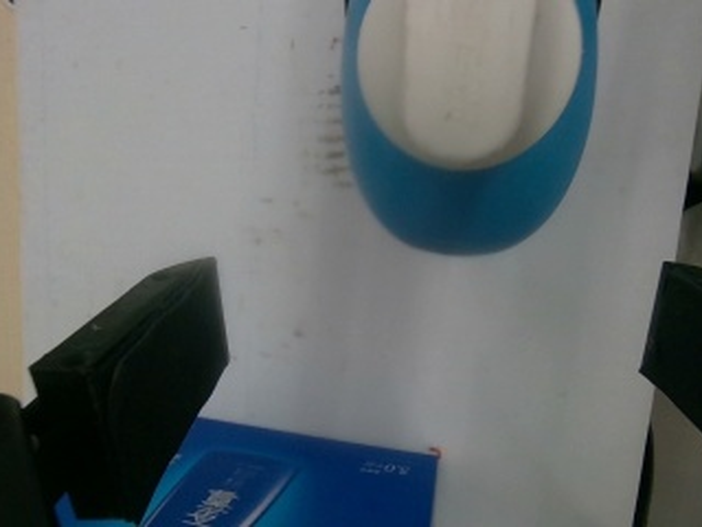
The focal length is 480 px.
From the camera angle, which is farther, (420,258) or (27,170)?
(27,170)

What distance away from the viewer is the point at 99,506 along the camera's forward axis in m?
0.069

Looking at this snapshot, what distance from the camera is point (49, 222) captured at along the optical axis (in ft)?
1.324

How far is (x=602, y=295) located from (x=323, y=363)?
8.07 inches

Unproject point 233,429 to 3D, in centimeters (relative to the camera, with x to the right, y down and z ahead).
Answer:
(-8.9, 12.7, 37.0)

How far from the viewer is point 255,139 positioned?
356 millimetres

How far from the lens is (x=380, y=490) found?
30.1 centimetres

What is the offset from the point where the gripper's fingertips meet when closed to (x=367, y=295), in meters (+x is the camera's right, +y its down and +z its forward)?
(-0.006, 0.016, 0.237)

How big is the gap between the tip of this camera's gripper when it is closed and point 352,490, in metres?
0.231

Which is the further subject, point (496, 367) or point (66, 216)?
point (66, 216)

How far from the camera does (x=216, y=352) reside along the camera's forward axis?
0.310 ft

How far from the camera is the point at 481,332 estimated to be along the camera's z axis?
0.333 metres

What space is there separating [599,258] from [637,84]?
115 mm

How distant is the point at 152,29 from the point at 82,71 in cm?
6.7

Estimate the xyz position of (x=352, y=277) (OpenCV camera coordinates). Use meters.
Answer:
(0.002, 0.011, 0.350)

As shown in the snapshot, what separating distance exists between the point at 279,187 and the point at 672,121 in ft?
0.886

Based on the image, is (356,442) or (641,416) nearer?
(641,416)

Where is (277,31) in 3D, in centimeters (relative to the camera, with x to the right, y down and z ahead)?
(-5.2, -16.6, 34.5)

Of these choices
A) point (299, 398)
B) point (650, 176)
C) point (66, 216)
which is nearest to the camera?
point (650, 176)

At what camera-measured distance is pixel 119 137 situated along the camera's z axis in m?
0.381

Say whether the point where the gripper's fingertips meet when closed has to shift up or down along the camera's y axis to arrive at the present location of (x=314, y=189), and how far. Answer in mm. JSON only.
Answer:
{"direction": "up", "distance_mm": 61}

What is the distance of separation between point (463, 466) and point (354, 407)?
3.62 inches

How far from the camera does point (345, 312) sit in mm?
354

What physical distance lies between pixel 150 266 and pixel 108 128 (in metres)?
0.112

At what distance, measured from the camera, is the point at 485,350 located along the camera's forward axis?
334mm

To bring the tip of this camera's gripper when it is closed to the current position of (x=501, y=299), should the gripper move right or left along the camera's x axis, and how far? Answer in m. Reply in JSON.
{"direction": "right", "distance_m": 0.088}

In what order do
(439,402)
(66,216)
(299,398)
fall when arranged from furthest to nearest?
1. (66,216)
2. (299,398)
3. (439,402)
